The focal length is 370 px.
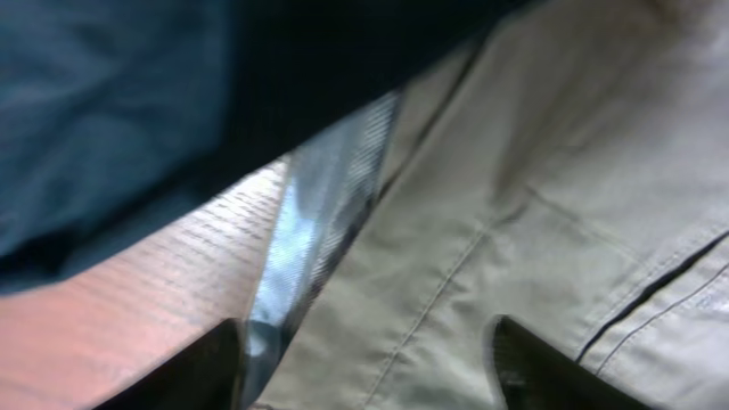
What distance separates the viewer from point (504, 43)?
0.112 meters

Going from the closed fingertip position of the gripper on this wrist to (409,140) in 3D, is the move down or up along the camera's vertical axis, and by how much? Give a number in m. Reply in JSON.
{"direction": "up", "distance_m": 0.055}

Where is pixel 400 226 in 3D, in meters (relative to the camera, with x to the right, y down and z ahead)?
(0.012, 0.008, 0.140)

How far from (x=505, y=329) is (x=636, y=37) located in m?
0.100

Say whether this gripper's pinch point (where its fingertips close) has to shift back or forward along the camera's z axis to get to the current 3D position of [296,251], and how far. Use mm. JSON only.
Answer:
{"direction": "forward", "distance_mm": 47}

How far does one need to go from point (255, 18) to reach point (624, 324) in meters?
0.201

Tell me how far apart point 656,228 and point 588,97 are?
69 mm

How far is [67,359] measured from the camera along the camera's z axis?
16.3 centimetres

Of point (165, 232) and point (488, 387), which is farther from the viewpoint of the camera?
point (488, 387)

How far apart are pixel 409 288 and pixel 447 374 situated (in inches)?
2.26

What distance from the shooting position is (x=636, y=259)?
0.156m

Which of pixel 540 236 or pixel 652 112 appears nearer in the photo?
pixel 652 112

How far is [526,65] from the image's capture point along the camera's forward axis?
11.5cm

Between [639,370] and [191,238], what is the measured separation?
0.228m

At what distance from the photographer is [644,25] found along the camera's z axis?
112mm

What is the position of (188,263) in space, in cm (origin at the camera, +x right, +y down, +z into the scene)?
(-6.9, 2.3, 14.3)

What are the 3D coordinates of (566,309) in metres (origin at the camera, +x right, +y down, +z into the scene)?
(0.091, 0.047, 0.167)

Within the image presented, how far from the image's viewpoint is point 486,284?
0.156m

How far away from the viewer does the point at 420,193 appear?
13.4cm

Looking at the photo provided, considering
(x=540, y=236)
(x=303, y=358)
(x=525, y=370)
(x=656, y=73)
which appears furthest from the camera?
(x=303, y=358)

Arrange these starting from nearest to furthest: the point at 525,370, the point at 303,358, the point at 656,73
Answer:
the point at 525,370, the point at 656,73, the point at 303,358

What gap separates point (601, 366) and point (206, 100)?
0.218m

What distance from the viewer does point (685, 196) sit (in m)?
0.142

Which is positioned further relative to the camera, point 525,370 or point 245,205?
point 245,205

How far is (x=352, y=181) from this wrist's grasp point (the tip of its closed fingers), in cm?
5.5

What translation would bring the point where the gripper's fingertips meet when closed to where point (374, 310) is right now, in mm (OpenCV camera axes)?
(4, 12, 64)

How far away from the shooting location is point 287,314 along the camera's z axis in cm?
15.8
